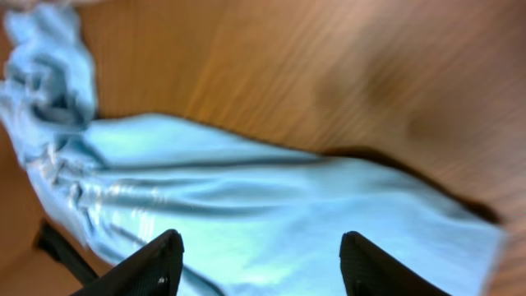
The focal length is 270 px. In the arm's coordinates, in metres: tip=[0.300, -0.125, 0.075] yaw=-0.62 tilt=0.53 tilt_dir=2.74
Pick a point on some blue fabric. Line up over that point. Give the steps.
Blue fabric: at (141, 175)
Where the gripper would land: (333, 141)
Error right in the picture: about -0.208 m
Error up in the picture: about -0.105 m
Picture right, in the arm's axes = (cos(yaw), sin(yaw)) = (cos(-0.62), sin(-0.62)) = (0.814, -0.581)
Picture up, in the arm's axes = (-sin(yaw), cos(yaw)) = (0.581, 0.814)
Move = error right * picture right + error up * picture up = -0.208 * (0.814, -0.581) + (-0.105) * (0.581, 0.814) = (-0.230, 0.035) m
New position = tip + move = (0.300, -0.125) + (-0.230, 0.035) = (0.070, -0.090) m
Distance to move = sqrt((-0.230)^2 + 0.035^2) = 0.233 m
Lined up already (within 0.02 m)? 0.233 >= 0.02, so no
